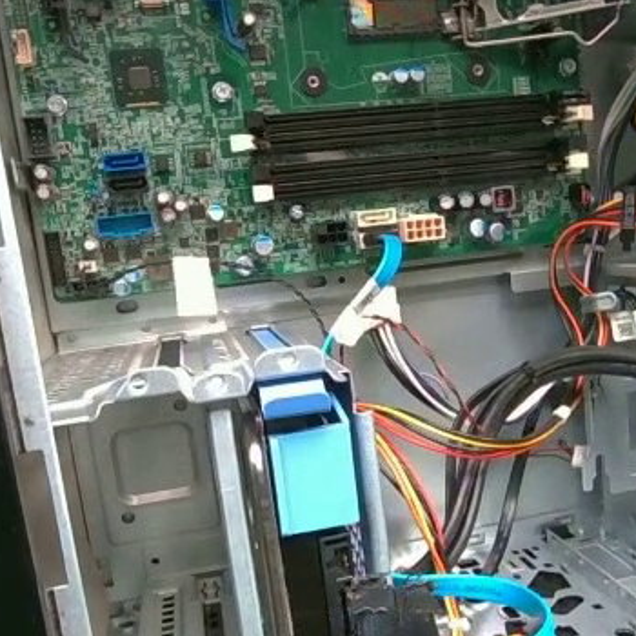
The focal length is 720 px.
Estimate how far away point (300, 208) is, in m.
0.304
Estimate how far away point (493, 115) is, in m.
0.321
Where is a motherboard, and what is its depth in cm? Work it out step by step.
Position in the image: (253, 95)
Opposite edges: (20, 106), (575, 50)
Apparent span = sqrt((575 - 20)**2 + (106 - 50)**2) = 558 px
True span ~ 24.3 cm
Distance = focal length * true span / apparent span = 720 * 24.3 / 558 = 31.4 cm
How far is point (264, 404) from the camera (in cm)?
17.5
